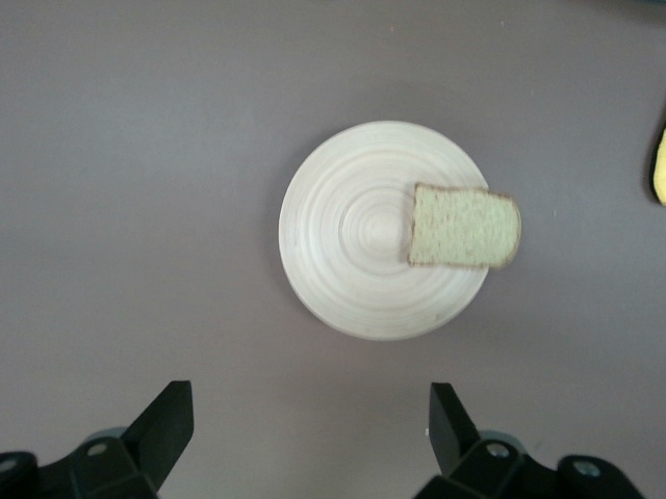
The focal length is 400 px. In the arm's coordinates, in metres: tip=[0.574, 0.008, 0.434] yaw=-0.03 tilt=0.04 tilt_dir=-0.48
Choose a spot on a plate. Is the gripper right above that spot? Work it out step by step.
Plate: pixel (379, 245)
Going straight down, the gripper lands at: (320, 266)
Error right in the picture ≈ 0.086 m
Error up in the picture ≈ 0.029 m
Picture right, in the arm's axes = (cos(yaw), sin(yaw)) = (cos(-0.03), sin(-0.03)) = (1.000, -0.030)
Picture up, in the arm's axes = (-sin(yaw), cos(yaw)) = (0.030, 1.000)
Move = error right · picture right + error up · picture up = 0.086 · (1.000, -0.030) + 0.029 · (0.030, 1.000) = (0.087, 0.026) m
New position = tip + move = (0.574, 0.008) + (0.087, 0.026) = (0.661, 0.034) m
Distance to move = √(0.087² + 0.026²) = 0.091 m
Lined up (within 0.02 m)? 0.091 ≥ 0.02, so no
